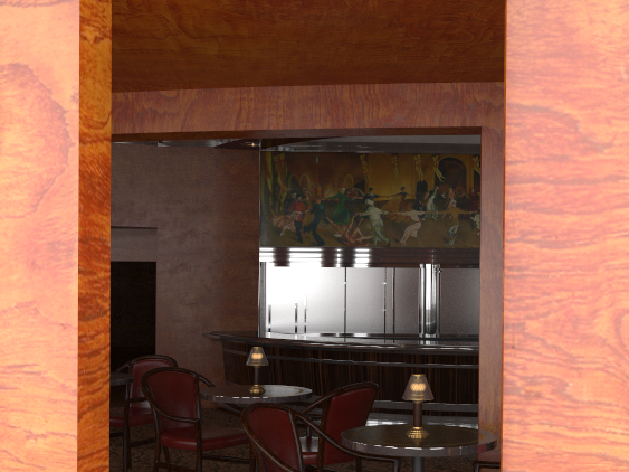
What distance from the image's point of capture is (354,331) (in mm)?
14055

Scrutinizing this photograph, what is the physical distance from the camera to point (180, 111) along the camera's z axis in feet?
15.7

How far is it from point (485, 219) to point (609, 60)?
8.12 feet

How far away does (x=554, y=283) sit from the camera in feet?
6.51

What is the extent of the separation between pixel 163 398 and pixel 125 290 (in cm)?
2086

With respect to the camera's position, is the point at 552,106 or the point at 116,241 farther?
the point at 116,241

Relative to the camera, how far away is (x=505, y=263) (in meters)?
2.00

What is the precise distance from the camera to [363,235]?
1391 centimetres

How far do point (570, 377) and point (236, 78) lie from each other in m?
2.84

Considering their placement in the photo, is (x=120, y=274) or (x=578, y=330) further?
(x=120, y=274)

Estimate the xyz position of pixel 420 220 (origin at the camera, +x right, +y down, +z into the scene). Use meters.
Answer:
(1.50, -0.21, 13.93)

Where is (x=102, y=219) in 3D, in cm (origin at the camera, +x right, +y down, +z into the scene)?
(-45, -3, 211)

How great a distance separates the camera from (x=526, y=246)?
1995 millimetres

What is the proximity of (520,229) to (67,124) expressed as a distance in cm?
99

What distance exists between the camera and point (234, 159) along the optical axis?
541 inches

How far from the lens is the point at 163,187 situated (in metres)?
13.6

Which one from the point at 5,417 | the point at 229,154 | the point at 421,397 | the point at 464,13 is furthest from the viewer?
the point at 229,154

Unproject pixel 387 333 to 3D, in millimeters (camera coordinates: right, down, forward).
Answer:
(1036, 1395, 14041)

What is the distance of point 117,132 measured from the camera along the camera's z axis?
486 centimetres

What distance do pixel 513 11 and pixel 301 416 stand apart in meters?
2.81

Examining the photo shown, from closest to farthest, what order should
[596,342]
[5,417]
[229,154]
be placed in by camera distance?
[596,342]
[5,417]
[229,154]

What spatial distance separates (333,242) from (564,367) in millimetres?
11933

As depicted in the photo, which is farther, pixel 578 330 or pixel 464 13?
pixel 464 13
